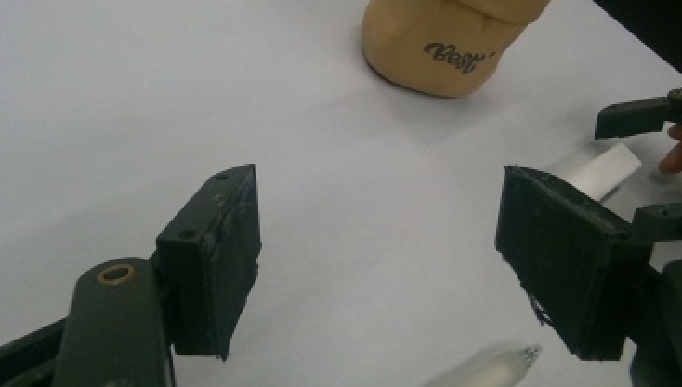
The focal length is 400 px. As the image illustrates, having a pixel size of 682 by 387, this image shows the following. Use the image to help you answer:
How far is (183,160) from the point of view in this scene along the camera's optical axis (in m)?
0.163

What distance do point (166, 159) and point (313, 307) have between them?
0.083 metres

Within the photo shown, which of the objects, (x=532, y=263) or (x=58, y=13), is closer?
(x=532, y=263)

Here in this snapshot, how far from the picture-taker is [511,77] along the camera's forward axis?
0.294 meters

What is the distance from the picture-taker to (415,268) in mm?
176

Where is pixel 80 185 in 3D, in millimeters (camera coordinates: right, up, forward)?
(-94, 3, 143)

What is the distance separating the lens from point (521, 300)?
7.35 inches

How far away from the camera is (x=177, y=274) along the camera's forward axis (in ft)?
0.229

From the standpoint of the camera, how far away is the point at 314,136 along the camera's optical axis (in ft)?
0.642

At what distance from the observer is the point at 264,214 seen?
16.4 centimetres

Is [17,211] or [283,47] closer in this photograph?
[17,211]

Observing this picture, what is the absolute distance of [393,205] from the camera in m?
0.190

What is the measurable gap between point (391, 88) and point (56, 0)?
0.172 meters

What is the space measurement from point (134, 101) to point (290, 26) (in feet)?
0.343

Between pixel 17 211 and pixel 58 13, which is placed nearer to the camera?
pixel 17 211

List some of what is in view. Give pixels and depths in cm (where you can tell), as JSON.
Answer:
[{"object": "tan fabric cup", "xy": [456, 25], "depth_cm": 20.0}, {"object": "clear pen", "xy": [472, 384]}, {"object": "tube", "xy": [595, 168], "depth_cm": 22.9}]

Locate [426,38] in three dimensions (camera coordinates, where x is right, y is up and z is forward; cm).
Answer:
(4.4, 8.0, 20.7)

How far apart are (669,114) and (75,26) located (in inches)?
13.42
